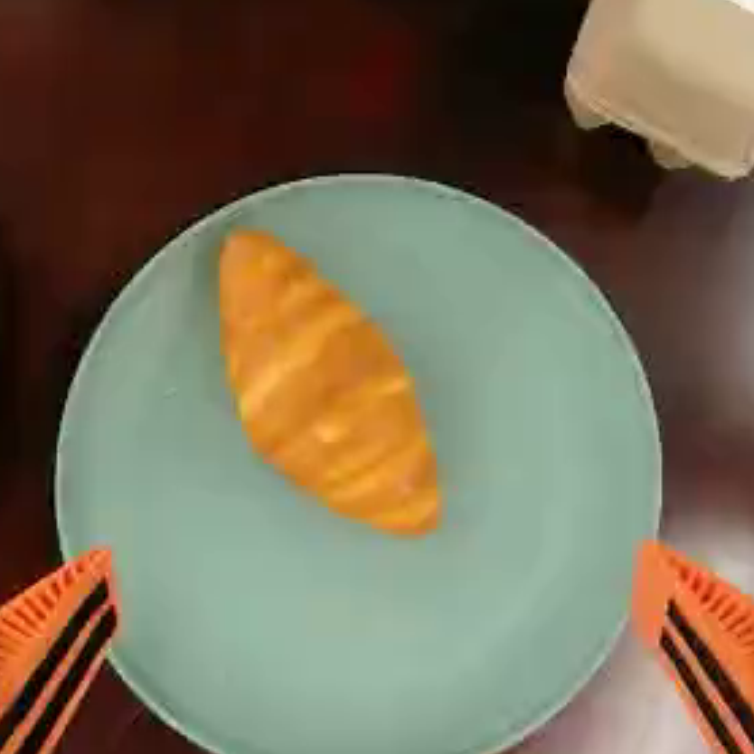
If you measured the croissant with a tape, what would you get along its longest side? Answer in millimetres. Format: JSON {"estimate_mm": 128}
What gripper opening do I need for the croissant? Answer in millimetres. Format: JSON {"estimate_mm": 68}
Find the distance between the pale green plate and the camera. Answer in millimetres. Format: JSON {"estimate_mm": 279}
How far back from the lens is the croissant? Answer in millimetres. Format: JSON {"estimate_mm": 247}
